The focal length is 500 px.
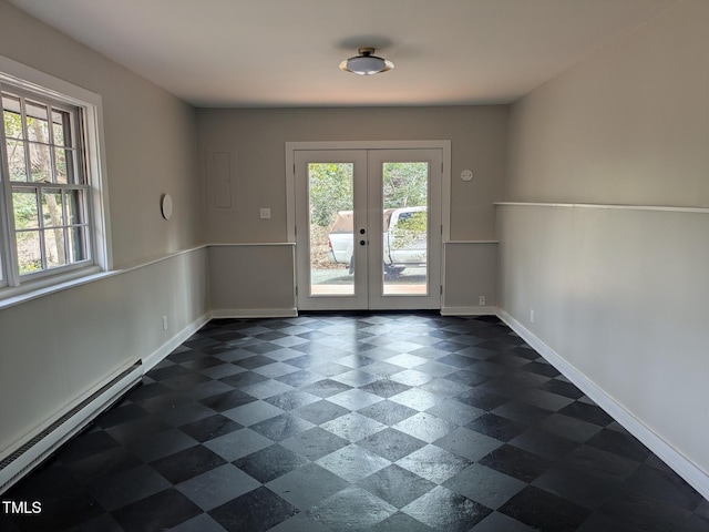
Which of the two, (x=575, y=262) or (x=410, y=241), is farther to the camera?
(x=410, y=241)

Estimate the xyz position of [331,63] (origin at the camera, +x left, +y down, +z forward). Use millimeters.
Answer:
(166, -1478, 3660)

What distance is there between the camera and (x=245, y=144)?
5.48m

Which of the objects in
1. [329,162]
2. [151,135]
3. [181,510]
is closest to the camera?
[181,510]

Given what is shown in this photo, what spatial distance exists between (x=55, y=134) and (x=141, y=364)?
1.65 m

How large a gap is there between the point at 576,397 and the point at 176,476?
2529 mm

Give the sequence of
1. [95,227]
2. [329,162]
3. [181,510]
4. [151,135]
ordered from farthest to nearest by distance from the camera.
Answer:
[329,162], [151,135], [95,227], [181,510]

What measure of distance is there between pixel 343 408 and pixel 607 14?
272 cm

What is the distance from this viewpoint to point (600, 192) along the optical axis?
10.9 ft

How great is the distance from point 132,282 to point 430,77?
9.29ft

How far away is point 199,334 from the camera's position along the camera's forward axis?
498cm

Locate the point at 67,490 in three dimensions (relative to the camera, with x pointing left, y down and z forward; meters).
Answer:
(1.33, 1.03, 2.31)

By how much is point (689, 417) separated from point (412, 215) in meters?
3.61

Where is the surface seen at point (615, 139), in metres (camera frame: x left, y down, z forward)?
(-1.63, -0.79, 3.13)

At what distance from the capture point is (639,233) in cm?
278

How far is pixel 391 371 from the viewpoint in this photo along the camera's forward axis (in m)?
3.84

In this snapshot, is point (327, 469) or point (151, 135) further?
point (151, 135)

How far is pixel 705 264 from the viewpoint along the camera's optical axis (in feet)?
7.41

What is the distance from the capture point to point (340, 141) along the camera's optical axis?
546cm

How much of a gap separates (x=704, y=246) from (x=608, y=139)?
3.93 ft

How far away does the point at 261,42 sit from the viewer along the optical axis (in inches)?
124

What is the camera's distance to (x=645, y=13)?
105 inches

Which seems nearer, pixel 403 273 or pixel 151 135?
pixel 151 135
